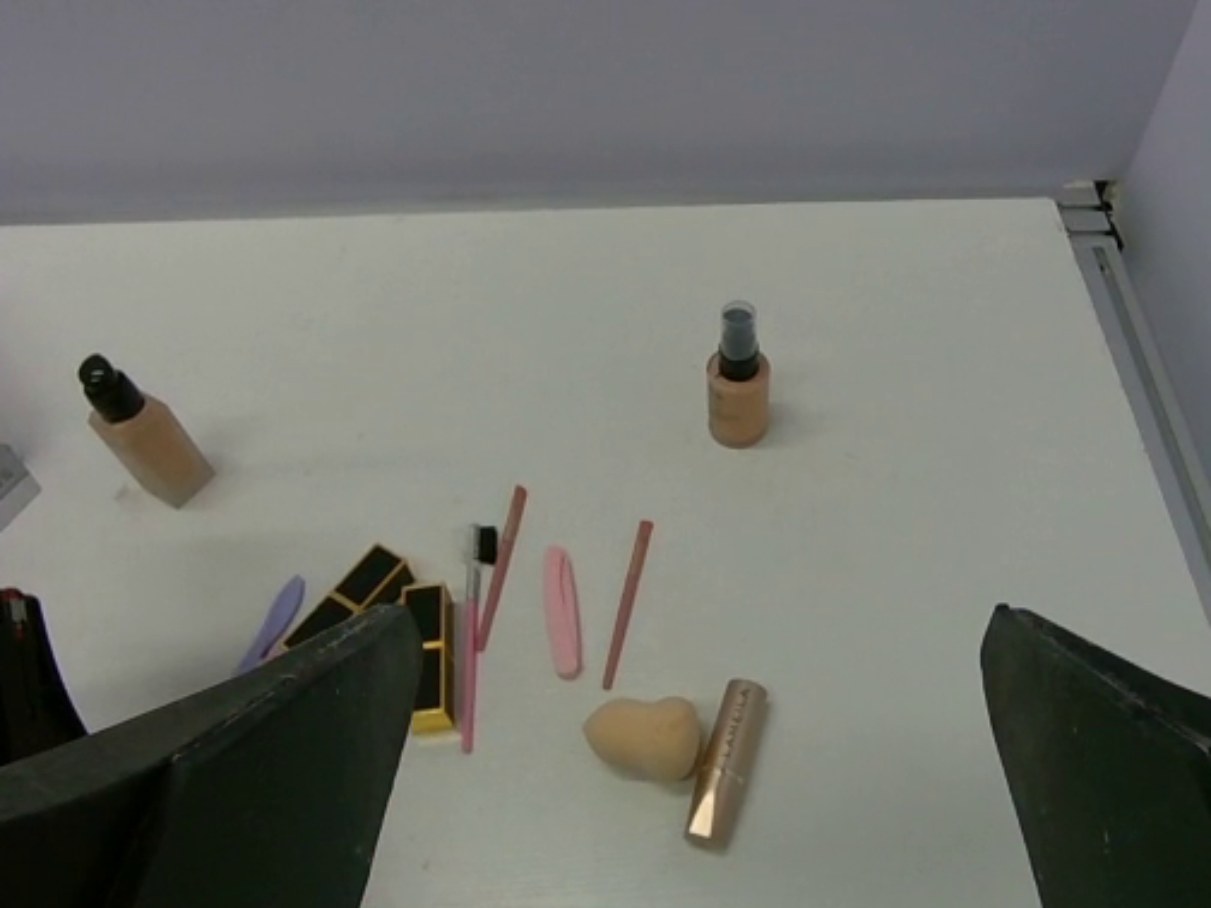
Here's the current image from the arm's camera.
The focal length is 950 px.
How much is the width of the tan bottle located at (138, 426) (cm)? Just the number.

3.6

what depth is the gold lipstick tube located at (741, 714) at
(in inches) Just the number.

18.0

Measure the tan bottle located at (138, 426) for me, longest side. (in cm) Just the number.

9.8

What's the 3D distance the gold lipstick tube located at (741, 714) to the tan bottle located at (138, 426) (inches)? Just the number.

14.1

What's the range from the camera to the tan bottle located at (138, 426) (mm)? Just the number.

509

